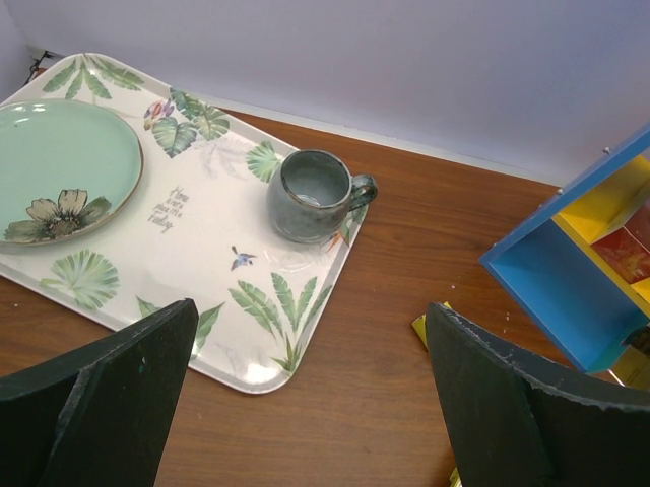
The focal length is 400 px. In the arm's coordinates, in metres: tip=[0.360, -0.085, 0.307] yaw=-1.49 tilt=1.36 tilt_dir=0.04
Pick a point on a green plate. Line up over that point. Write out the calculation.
Green plate: at (61, 167)
Spot straight below the gripper: (255, 411)
Offset right in the picture: about -0.244 m
Offset up in the picture: about 0.246 m
Picture right, in the arm's axes = (cos(yaw), sin(yaw)) = (cos(-1.49), sin(-1.49)) = (0.081, -0.997)
Picture up, in the arm's axes = (-sin(yaw), cos(yaw)) = (0.997, 0.081)
Move = offset right * picture right + offset up * picture up = -0.244 * (0.081, -0.997) + 0.246 * (0.997, 0.081) = (0.225, 0.263) m
Target = tip + move = (0.360, -0.085) + (0.225, 0.263) = (0.585, 0.178) m
Length of the move = sqrt(0.225^2 + 0.263^2) = 0.346 m
Lined up already (within 0.02 m)? 0.346 >= 0.02, so no
